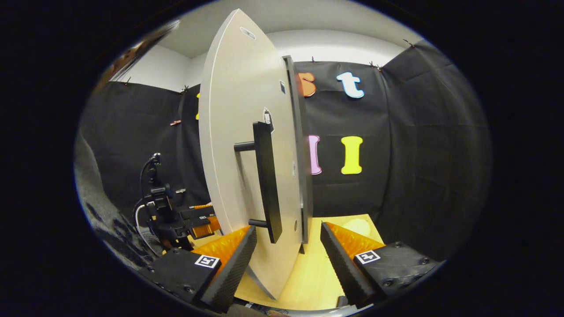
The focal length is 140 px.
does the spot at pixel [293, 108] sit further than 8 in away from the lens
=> yes
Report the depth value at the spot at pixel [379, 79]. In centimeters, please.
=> approx. 67.1 cm
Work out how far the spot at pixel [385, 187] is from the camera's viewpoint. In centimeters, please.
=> approx. 77.5 cm
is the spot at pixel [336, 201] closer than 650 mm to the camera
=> no
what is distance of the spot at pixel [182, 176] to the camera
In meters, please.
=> approx. 1.015 m
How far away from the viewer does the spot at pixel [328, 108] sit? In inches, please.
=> approx. 31.0 in
